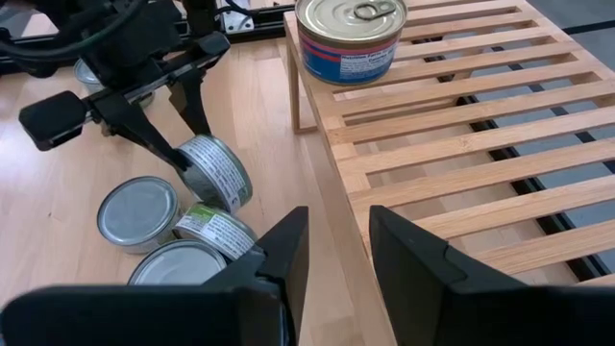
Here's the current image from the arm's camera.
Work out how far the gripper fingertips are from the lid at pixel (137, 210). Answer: around 30.6 centimeters
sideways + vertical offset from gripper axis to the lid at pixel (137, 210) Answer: left 19.4 centimeters / down 10.3 centimeters
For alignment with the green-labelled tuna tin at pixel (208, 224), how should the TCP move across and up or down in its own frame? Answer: left 9.6 centimeters / down 8.3 centimeters
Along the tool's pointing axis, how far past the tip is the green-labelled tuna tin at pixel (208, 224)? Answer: around 14.9 centimeters
